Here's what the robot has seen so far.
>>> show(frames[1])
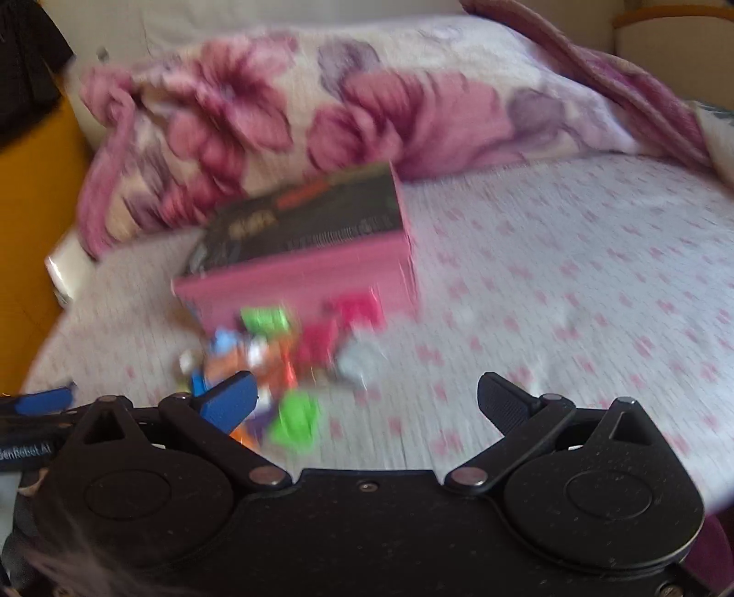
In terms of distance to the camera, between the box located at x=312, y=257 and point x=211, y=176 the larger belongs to point x=211, y=176.
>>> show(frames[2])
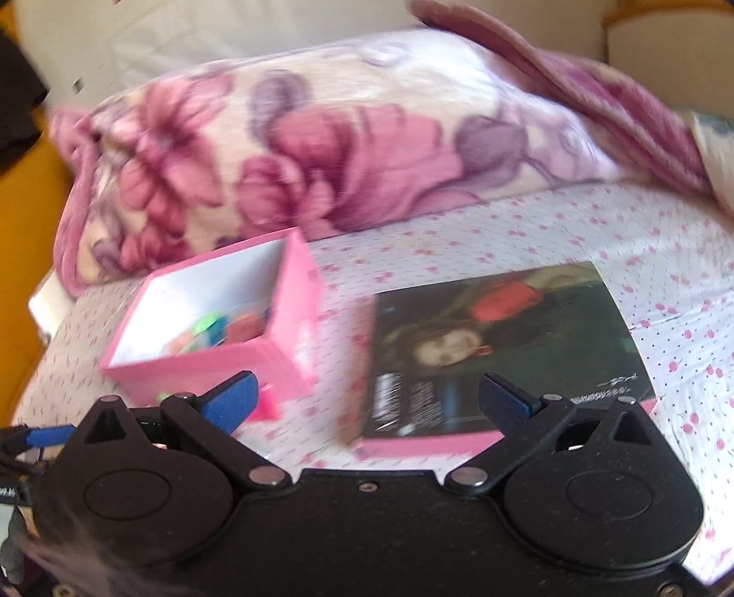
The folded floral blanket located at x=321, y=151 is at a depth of 50.1 centimetres.
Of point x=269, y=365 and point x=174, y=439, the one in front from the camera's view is point x=174, y=439.
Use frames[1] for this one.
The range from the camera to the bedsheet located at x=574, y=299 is 34.5 centimetres.
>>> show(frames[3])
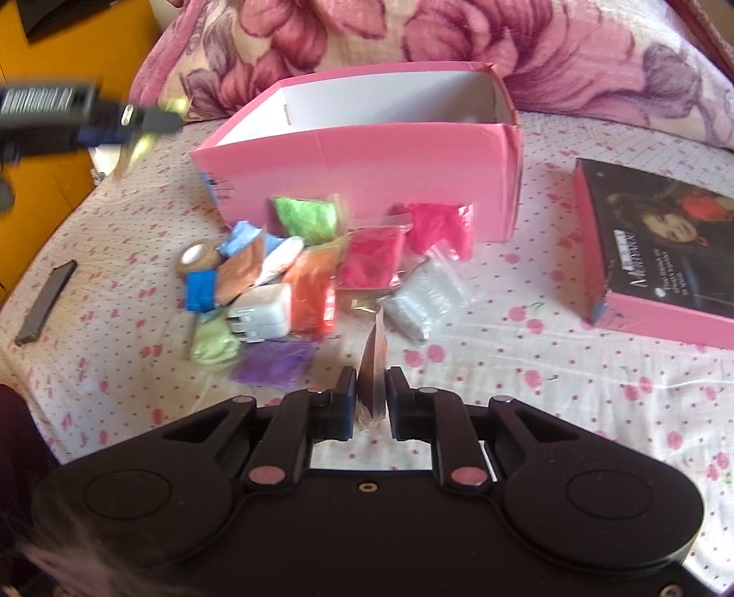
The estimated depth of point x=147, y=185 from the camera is 52.3 centimetres.
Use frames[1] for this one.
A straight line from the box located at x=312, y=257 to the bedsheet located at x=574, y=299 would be 29.9 centimetres long.
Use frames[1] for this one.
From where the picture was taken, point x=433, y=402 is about 30.2 centimetres away.
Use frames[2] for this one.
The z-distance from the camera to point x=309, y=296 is 44.0 centimetres.
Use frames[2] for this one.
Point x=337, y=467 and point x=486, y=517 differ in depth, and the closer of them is point x=486, y=517.
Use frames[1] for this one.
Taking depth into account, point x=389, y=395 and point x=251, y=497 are 27.8 centimetres apart.
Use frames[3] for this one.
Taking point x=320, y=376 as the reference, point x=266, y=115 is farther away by 15.2 centimetres.
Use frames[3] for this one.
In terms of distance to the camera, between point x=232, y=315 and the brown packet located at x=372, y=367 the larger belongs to point x=232, y=315.
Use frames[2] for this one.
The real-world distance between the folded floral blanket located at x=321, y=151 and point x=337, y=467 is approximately 44.3 centimetres.
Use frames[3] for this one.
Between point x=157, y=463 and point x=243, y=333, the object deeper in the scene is point x=243, y=333.
